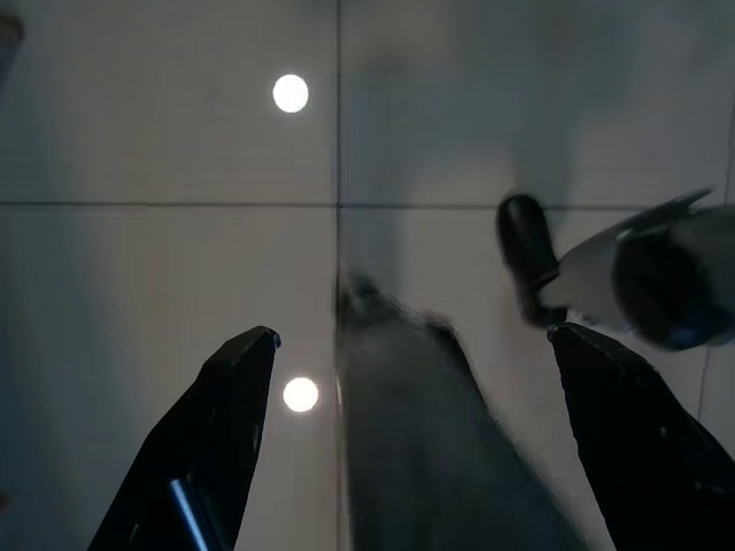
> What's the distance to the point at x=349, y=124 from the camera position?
619mm
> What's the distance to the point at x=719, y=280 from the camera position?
296mm
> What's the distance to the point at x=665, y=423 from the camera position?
72mm
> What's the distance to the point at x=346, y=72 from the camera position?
606mm
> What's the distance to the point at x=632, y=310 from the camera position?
351mm
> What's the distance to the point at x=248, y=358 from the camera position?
94mm
